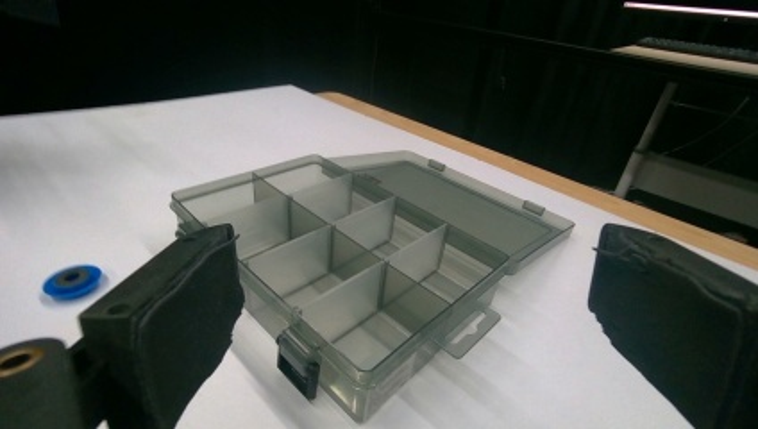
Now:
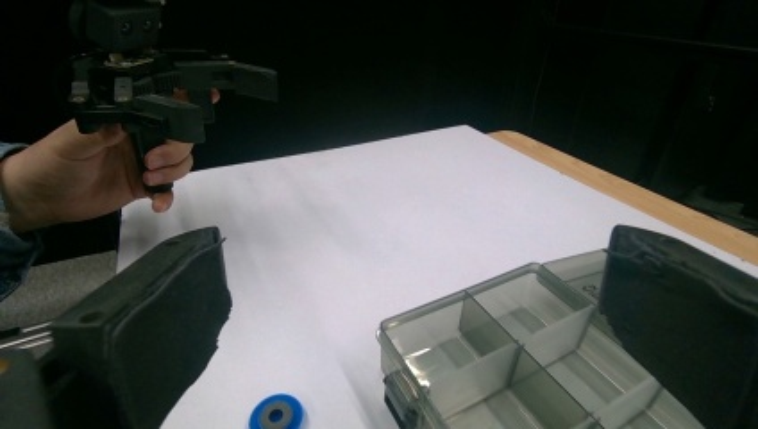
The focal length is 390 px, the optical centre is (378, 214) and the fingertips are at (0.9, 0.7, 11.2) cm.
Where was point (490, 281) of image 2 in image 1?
[276, 167]
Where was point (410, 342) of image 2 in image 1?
[204, 209]
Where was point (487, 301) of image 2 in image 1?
[277, 182]
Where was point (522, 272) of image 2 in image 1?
[307, 162]
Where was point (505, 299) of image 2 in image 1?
[295, 185]
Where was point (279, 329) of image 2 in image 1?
[81, 226]
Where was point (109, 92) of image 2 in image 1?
out of view
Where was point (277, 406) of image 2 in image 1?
[75, 271]
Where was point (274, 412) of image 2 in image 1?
[71, 275]
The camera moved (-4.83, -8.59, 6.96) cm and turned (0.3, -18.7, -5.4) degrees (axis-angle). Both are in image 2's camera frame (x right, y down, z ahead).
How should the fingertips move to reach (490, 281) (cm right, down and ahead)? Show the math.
Match in image 1: (276, 167)
Lens distortion: small
Corrected for the turn = (276, 167) rotated by (-0.3, 18.7, 5.4) degrees = (410, 167)
Parallax in y = 167 - 281 = -114 px
Pixels from centre = 167 - 214 = -47 px
Depth = (focal length × move down - pixels from centre × move ahead) / parallax = (390 × (-8.59) - (-47) × 6.96) / (-114) = (-3350.1 - (-327.12)) / (-114) = -3022.98 / (-114) = 26.5 cm
Right of the camera = (x - centre x) × depth / focal length = (490 - 378) × 26.5 / 390 = 7.6 cm
Down from the camera = (y - centre y) × depth / focal length = (281 - 214) × 26.5 / 390 = 4.6 cm
Offset = (right, down, depth) - fingertips = (7.6, 4.6, 26.5) - (0.9, 0.7, 11.2) = (6.7, 3.9, 15.3) cm
Would closing now pinch that exact spot? no
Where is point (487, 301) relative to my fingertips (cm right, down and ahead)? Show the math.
Match in image 1: (277, 182)
Lens distortion: small
Corrected for the turn = (277, 182) rotated by (-0.3, 18.7, 5.4) degrees = (410, 182)
Parallax in y = 182 - 301 = -119 px
Pixels from centre = 182 - 214 = -32 px
Depth = (focal length × move down - pixels from centre × move ahead) / parallax = (390 × (-8.59) - (-32) × 6.96) / (-119) = (-3350.1 - (-222.72)) / (-119) = -3127.38 / (-119) = 26.3 cm
Right of the camera = (x - centre x) × depth / focal length = (487 - 378) × 26.3 / 390 = 7.4 cm
Down from the camera = (y - centre y) × depth / focal length = (301 - 214) × 26.3 / 390 = 5.9 cm
Offset = (right, down, depth) - fingertips = (7.4, 5.9, 26.3) - (0.9, 0.7, 11.2) = (6.5, 5.2, 15.1) cm
Would closing now pinch that exact spot? no
